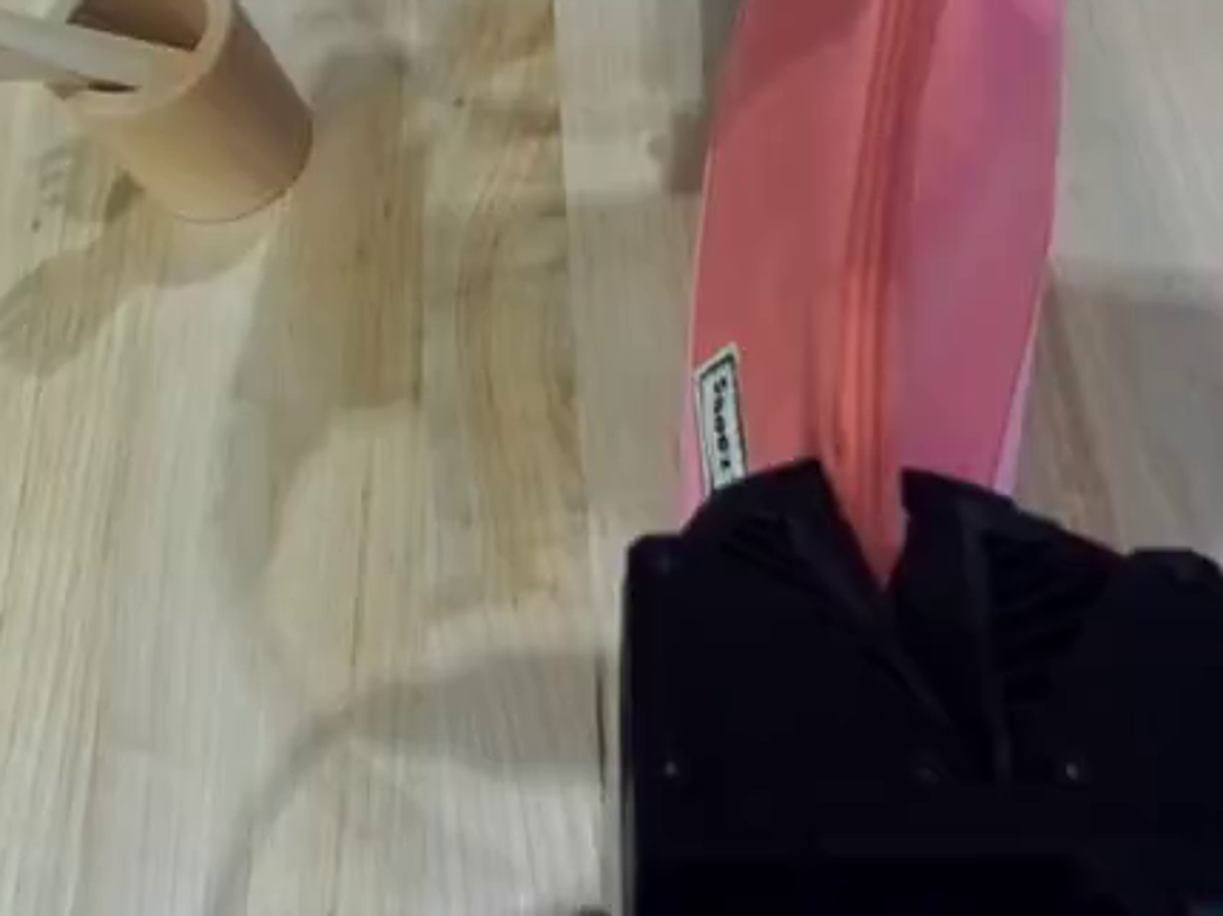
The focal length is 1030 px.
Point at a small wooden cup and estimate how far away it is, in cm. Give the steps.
Location: (209, 135)
Opposite edges: (98, 139), (258, 35)
Span in the image = √((258 - 98)² + (139 - 35)²) = 191 px
Real span ≈ 5.4 cm
Distance from the camera = focal length · real span / span in the image = 1030 · 5.4 / 191 = 29.1 cm
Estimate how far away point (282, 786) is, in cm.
26.8
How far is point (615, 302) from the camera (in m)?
0.306
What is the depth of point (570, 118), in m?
0.331
